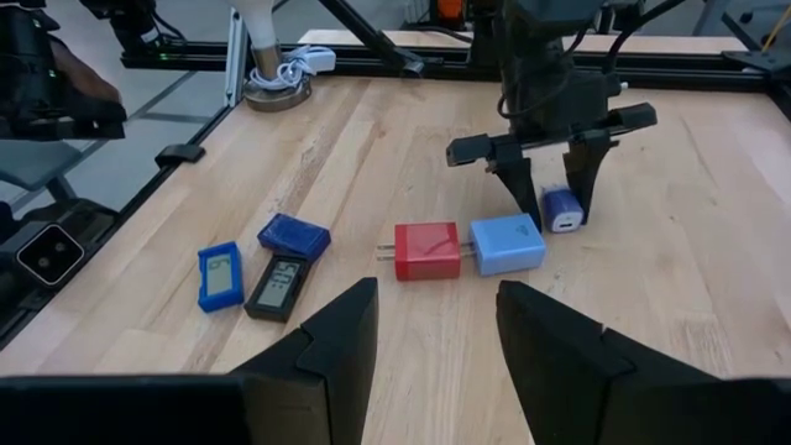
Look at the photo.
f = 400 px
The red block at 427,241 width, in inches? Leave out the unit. 2.1
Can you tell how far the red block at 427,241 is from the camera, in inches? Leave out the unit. 13.6
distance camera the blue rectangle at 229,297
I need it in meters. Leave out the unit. 0.335
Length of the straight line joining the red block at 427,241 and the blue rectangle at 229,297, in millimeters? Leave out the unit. 173
